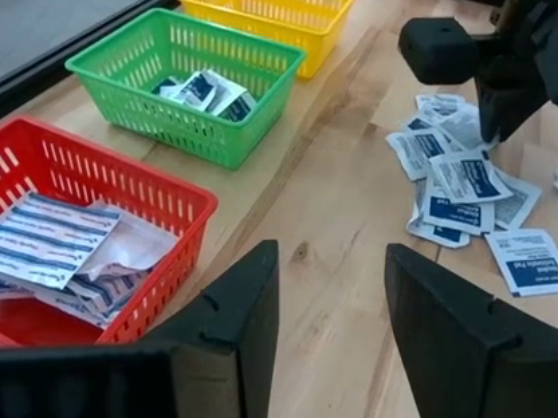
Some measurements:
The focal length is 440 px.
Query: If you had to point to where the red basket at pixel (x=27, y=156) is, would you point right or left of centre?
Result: Left
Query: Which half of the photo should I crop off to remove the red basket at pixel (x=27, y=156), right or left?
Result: Left
